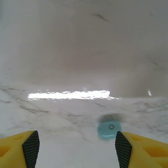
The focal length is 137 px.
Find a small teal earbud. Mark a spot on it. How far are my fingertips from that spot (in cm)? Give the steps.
Where the fingertips would meet: pixel (78, 136), depth ≈ 9.4 cm
Small teal earbud: pixel (110, 129), depth ≈ 11.7 cm
Forward = object depth − fingertip depth = 11.7 − 9.4 = 2.3 cm
Right of the fingertips ≈ 2.7 cm
Down from the fingertips ≈ 0.4 cm
Straight-line distance = √(forward² + right² + down²) = √(2.3² + 2.7² + 0.4²) = 3.6 cm
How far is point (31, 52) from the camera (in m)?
0.11
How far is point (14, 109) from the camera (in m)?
0.14
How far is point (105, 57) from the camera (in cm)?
10.2
